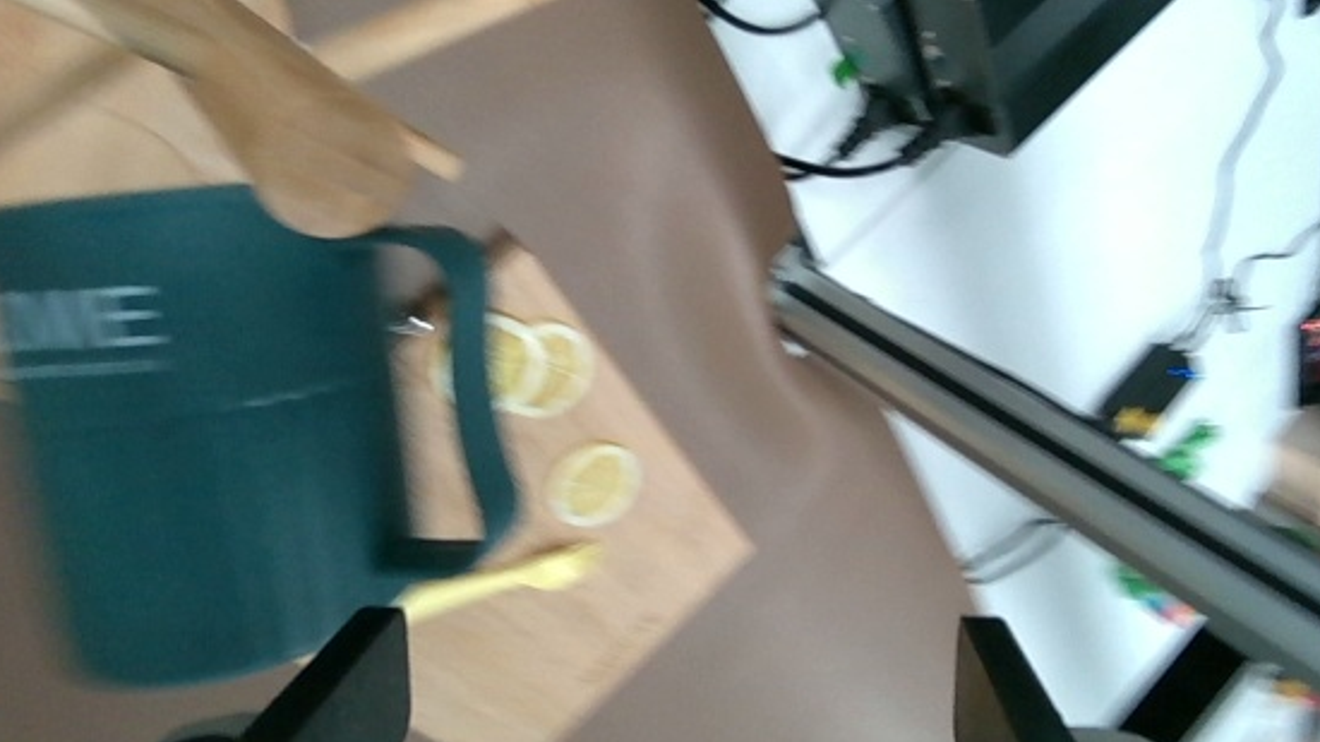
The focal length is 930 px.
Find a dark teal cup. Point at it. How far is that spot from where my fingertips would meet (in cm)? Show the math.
Where the fingertips would meet: pixel (683, 667), depth ≈ 16.4 cm
Dark teal cup: pixel (193, 346), depth ≈ 15.9 cm
Ahead = object depth - fingertip depth = 15.9 - 16.4 = -0.5 cm
Right of the fingertips ≈ -8.4 cm
Down from the fingertips ≈ -5.7 cm
Straight-line distance = √(ahead² + right² + down²) = √((-0.5)² + (-8.4)² + (-5.7)²) = 10.2 cm
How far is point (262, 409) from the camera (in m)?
0.167
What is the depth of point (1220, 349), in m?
1.147
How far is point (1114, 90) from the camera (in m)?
0.803
